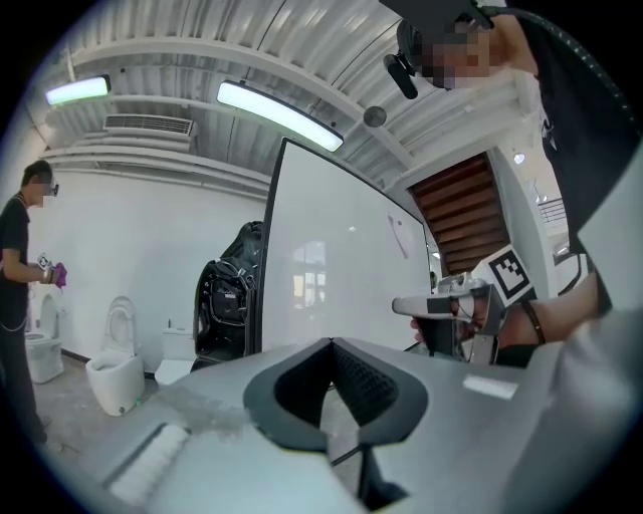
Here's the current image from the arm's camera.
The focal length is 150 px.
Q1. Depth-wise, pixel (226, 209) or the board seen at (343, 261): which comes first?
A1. The board seen at (343, 261)

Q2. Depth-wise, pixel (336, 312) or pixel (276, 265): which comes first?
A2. Pixel (276, 265)

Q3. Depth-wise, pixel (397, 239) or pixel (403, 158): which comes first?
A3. Pixel (397, 239)

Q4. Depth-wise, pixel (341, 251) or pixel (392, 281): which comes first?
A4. Pixel (341, 251)

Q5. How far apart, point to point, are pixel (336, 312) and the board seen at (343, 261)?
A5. Approx. 0.179m

